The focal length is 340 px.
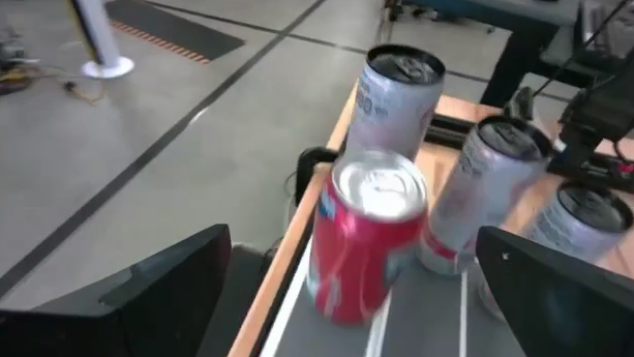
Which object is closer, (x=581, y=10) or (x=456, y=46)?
(x=581, y=10)

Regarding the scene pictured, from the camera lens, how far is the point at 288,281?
0.285m

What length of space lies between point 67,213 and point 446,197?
1684mm

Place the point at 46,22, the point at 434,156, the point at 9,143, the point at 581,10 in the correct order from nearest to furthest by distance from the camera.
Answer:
1. the point at 434,156
2. the point at 581,10
3. the point at 9,143
4. the point at 46,22

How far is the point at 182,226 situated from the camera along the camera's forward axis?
145.1 cm

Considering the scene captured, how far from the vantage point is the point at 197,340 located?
0.086m

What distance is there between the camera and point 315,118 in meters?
2.063

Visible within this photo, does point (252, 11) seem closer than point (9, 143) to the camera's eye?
No

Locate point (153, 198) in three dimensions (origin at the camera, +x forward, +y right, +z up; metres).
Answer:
(1.549, -0.749, -0.091)

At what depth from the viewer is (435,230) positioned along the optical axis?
297 mm

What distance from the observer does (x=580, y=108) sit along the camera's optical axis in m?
0.493

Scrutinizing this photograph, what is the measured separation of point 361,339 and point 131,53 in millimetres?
2827

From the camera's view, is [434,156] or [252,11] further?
[252,11]

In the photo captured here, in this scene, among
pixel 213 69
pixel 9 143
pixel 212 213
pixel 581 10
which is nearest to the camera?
pixel 581 10

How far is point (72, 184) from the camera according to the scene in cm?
158.2

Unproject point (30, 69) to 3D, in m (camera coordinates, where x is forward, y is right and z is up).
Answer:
(2.189, -1.847, 0.701)

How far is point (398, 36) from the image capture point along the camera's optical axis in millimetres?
3083

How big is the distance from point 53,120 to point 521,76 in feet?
7.424

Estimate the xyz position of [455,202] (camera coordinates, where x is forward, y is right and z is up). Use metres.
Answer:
(0.265, 0.111, -0.019)

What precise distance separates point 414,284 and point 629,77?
0.430m

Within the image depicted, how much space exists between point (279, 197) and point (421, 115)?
140.5cm

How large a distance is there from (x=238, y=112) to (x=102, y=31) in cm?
99.6

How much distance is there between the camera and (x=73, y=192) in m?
1.547
